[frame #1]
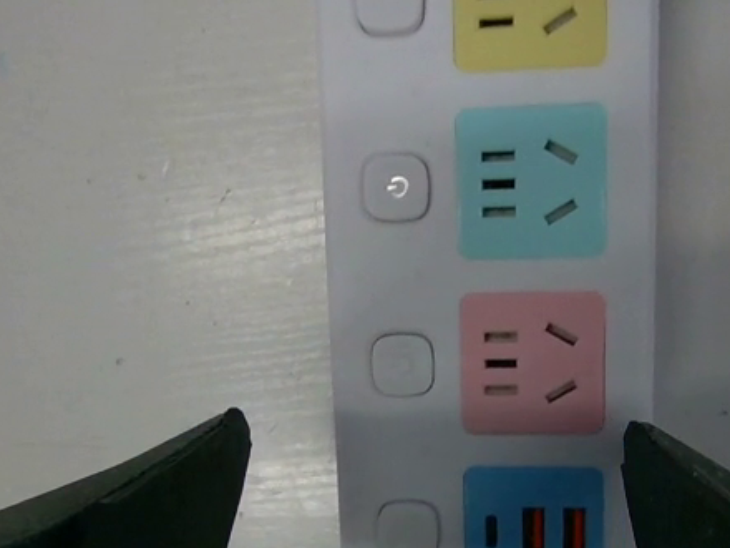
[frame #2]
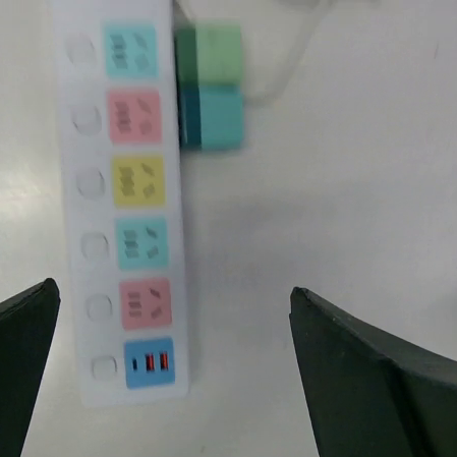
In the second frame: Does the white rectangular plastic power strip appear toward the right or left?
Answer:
left
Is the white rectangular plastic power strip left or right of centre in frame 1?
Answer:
right
